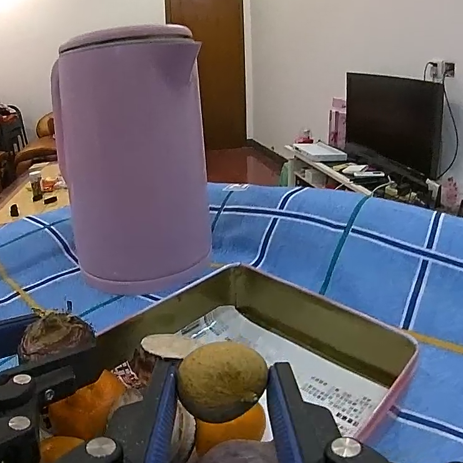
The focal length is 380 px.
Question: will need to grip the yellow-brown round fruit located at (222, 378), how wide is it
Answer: The width of the yellow-brown round fruit located at (222, 378) is 0.027 metres.

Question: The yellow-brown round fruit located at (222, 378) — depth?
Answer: The distance between the camera and the yellow-brown round fruit located at (222, 378) comes out to 0.110 metres.

